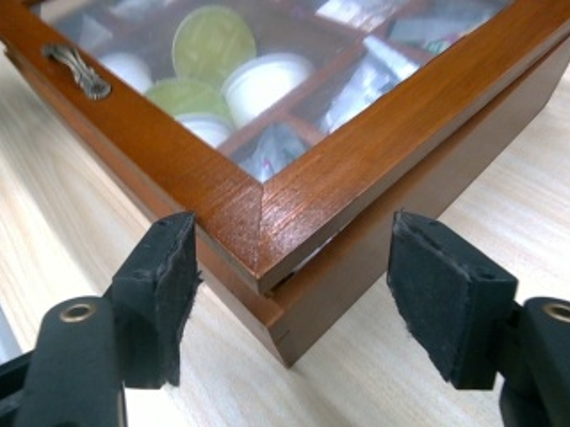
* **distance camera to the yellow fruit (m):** not in the image
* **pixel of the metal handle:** (77, 72)
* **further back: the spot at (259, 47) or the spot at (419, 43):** spot at (259, 47)
